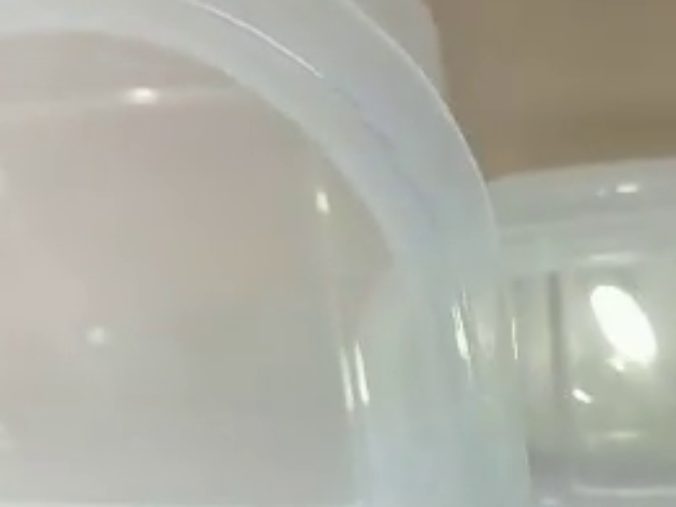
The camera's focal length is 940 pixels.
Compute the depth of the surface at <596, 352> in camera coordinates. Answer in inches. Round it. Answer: 13
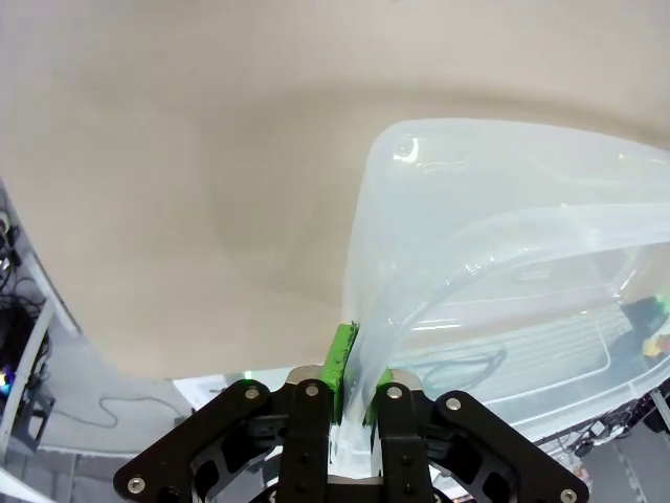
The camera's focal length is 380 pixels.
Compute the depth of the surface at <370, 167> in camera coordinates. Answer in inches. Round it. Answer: 8
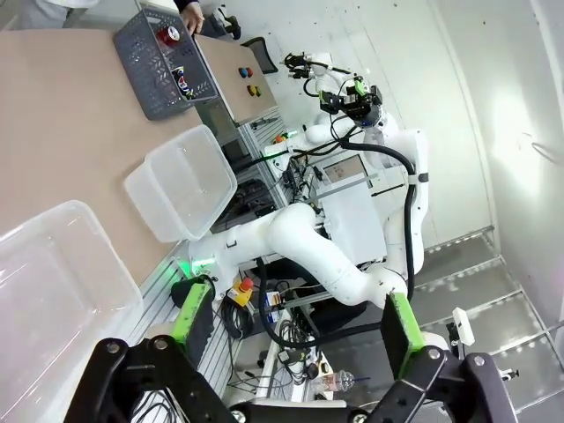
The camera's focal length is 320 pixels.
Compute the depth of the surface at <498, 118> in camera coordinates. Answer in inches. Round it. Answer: 89
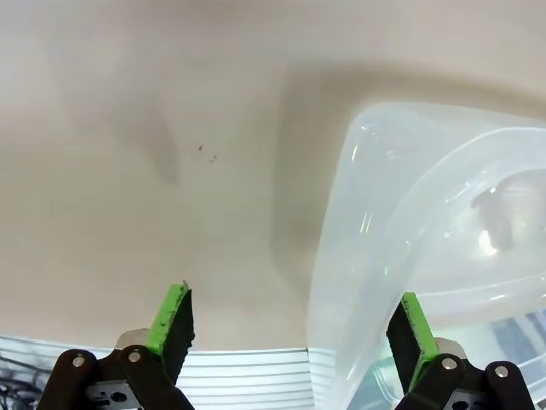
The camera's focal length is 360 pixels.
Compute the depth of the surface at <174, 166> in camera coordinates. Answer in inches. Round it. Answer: 7
